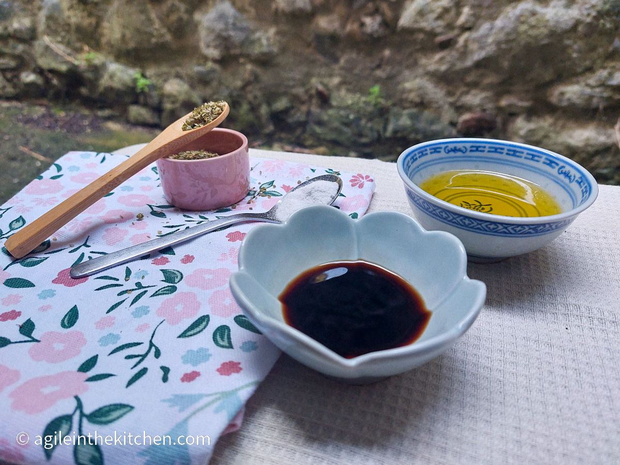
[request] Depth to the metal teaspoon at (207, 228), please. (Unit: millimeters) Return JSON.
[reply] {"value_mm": 254}
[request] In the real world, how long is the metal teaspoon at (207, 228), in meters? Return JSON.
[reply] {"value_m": 0.141}
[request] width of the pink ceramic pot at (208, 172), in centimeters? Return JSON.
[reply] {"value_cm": 5.1}
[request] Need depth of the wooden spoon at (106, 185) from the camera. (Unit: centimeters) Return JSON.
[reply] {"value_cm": 25.9}
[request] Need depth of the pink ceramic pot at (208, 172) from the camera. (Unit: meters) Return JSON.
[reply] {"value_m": 0.267}
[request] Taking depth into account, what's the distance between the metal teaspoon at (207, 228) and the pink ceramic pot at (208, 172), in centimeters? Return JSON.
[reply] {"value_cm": 3.3}
